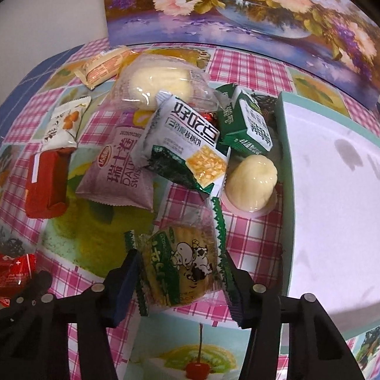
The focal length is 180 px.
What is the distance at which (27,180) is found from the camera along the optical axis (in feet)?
0.41

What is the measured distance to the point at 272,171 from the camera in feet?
0.36

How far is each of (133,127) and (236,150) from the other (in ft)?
0.27

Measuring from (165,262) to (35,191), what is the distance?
14.0cm

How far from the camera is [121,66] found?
0.558 ft

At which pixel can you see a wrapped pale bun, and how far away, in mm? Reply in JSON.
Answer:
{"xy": [159, 81], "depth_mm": 121}

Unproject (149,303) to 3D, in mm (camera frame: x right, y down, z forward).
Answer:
(-26, 75, 100)

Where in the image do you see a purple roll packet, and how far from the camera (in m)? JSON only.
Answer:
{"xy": [117, 175], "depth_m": 0.115}

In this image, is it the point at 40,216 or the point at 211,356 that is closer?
the point at 211,356

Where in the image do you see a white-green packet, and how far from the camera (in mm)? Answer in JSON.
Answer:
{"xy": [188, 145], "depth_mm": 113}

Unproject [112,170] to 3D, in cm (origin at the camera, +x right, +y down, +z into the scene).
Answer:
(-5.3, -1.4, 11.5)

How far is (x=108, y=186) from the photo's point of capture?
116mm

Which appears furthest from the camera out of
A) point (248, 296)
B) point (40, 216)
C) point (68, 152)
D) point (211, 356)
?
point (68, 152)

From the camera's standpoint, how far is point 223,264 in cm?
8.8

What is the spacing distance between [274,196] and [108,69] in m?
0.27

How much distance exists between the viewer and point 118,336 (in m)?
0.10

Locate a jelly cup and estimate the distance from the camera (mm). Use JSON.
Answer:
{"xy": [252, 181], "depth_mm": 111}

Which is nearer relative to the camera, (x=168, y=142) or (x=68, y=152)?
(x=168, y=142)

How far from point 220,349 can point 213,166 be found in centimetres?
13.9

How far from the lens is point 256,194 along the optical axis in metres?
0.11

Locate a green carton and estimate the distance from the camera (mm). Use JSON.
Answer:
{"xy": [246, 125], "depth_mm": 118}

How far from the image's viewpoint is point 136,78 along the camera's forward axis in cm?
12.1

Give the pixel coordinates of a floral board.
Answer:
(261,26)
